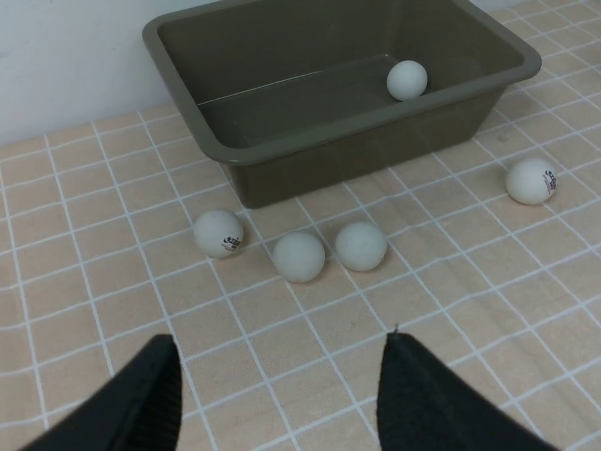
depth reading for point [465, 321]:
428 mm.
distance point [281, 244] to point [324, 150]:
86 mm.
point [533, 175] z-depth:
485 mm.
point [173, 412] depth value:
107 mm.
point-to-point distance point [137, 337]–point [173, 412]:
322 mm.
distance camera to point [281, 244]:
432 mm.
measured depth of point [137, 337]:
411 mm.
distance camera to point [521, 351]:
412 mm.
